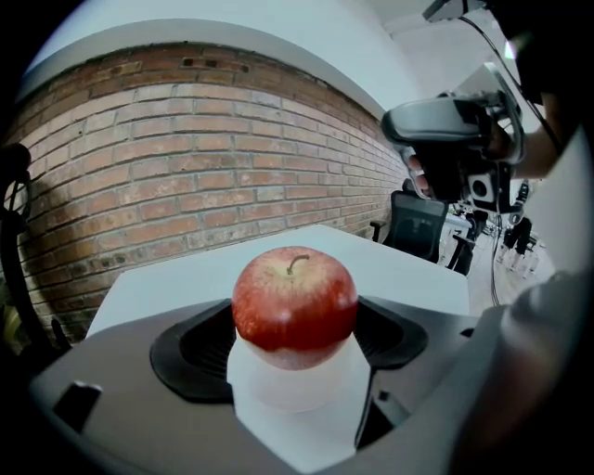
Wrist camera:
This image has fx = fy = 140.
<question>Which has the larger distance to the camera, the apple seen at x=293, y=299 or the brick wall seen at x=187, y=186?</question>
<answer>the brick wall</answer>
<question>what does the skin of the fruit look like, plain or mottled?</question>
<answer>It's mottled, mostly red with paler yellowish patches around the stem.</answer>
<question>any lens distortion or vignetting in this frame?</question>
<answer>Yes, it's a fisheye-style view with straight edges bowed and the corners blacked out.</answer>
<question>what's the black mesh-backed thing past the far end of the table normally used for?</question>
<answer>It's an office chair, used for sitting on.</answer>
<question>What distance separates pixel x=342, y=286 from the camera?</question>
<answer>66 mm</answer>
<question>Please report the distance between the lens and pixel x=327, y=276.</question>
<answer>67 mm</answer>
